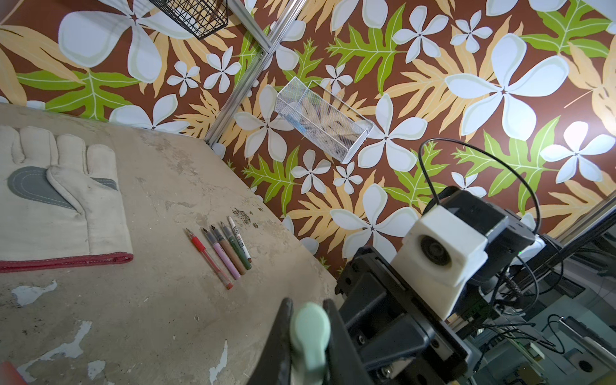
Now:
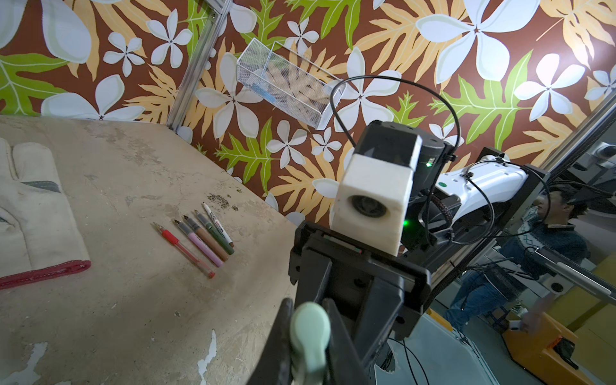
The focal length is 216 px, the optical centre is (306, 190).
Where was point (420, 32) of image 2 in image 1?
[448, 87]
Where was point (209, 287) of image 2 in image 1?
[226, 298]
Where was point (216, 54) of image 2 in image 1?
[258, 84]
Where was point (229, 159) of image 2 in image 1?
[254, 178]
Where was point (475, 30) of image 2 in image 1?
[503, 91]
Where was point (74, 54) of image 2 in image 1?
[146, 76]
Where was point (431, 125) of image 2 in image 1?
[454, 173]
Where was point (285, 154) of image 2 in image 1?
[307, 181]
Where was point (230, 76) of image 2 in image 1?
[268, 105]
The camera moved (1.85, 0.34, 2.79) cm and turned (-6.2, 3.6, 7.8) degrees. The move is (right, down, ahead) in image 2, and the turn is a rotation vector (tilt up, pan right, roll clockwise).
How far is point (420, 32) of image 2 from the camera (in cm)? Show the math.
In image 1: (448, 87)
Lens distortion: small, but non-square pixels can throw off triangulation
Estimated depth: about 57.4 cm
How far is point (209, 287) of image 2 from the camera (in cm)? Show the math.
In image 1: (226, 298)
Lens distortion: small, but non-square pixels can throw off triangulation
Estimated depth: about 34.4 cm
